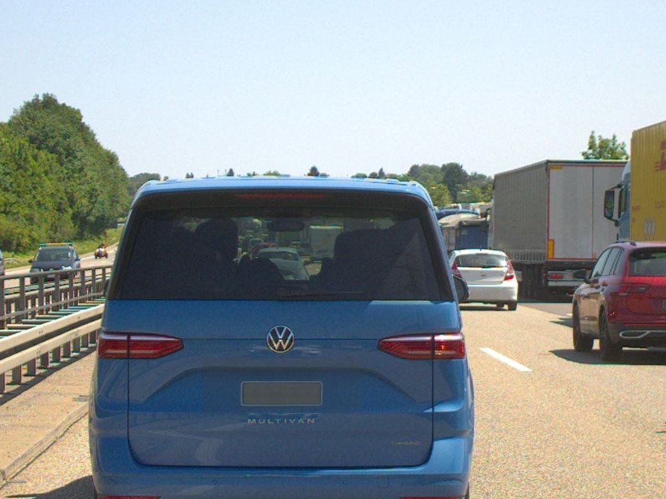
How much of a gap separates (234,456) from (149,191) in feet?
4.52

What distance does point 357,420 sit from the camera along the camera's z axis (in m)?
10.3

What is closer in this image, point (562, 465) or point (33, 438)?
point (562, 465)

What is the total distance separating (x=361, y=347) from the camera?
10.3 meters

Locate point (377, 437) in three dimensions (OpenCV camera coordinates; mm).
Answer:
(207, 875, 10300)

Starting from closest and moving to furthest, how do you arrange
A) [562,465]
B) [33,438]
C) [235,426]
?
[235,426]
[562,465]
[33,438]

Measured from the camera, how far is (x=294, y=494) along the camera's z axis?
1019cm

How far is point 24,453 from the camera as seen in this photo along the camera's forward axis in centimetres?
1538

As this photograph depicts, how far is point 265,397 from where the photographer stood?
10.4m

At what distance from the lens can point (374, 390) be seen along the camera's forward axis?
34.0 ft

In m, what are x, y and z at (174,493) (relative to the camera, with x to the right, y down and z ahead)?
(-0.74, 1.12, 10.21)

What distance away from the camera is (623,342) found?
97.5 feet

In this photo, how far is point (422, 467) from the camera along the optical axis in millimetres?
10341

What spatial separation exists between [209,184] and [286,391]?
114cm

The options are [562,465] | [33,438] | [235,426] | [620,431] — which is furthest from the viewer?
[620,431]

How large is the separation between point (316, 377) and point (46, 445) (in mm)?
6072

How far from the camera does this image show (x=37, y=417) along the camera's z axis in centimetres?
1833

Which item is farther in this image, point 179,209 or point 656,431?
point 656,431

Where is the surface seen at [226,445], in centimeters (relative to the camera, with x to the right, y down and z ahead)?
(-50, 91, 1030)

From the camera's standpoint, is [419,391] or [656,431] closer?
[419,391]

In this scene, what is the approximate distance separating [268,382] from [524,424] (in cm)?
874

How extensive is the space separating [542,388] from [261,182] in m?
12.7

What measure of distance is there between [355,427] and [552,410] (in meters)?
10.2
